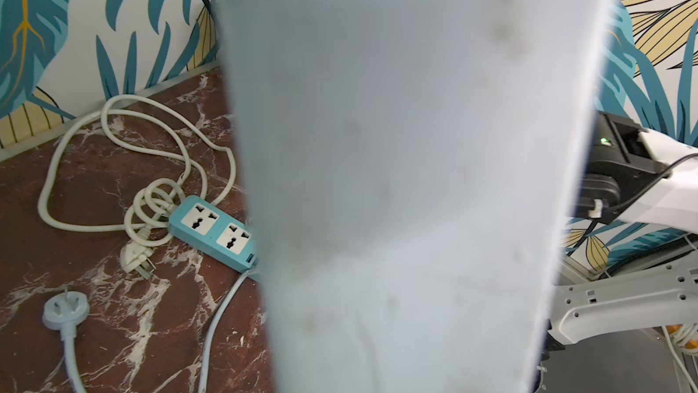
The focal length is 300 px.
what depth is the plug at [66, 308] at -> It's about 339 millimetres away.
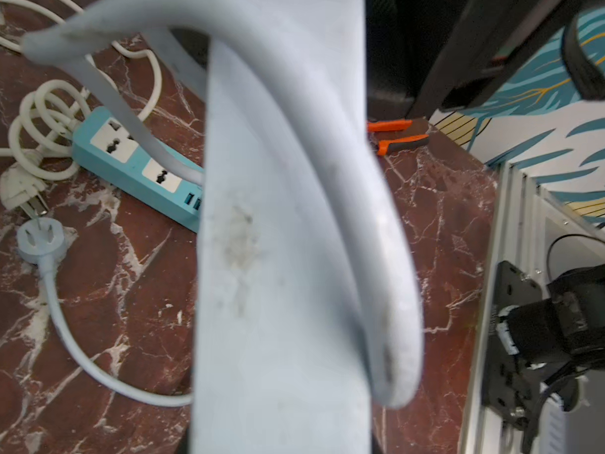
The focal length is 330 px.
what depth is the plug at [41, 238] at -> It's about 285 millimetres away.
